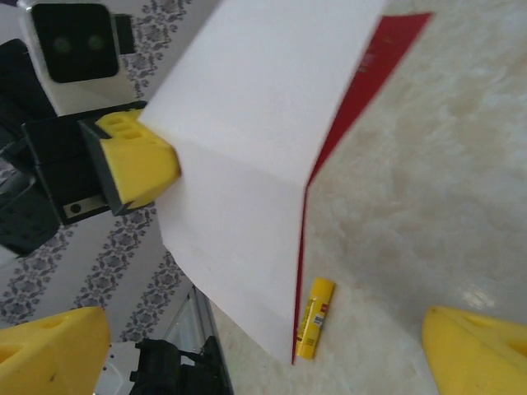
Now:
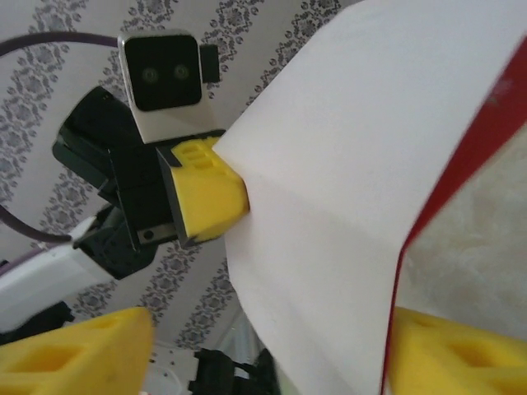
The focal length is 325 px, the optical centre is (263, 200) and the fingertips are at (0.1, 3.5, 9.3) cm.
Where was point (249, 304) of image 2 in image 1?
[185, 258]
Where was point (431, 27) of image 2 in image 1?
out of view
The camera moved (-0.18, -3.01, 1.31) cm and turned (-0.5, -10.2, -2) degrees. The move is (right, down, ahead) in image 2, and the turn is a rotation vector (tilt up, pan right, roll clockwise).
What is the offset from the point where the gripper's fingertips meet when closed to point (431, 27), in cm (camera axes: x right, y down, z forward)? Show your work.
Match in image 1: out of view, so can't triangulate
Depth ≈ 8.1 cm
Right of the camera = (x − centre x) × depth ÷ focal length = (431 − 263) × 8.1 ÷ 325 = 4.2 cm
Down from the camera = (y − centre y) × depth ÷ focal length = (27 − 200) × 8.1 ÷ 325 = -4.3 cm
Offset = (right, down, depth) − fingertips = (4.2, -4.3, 8.1) − (0.1, 3.5, 9.3) = (4.1, -7.8, -1.2) cm
Is that point where the fingertips would close? no
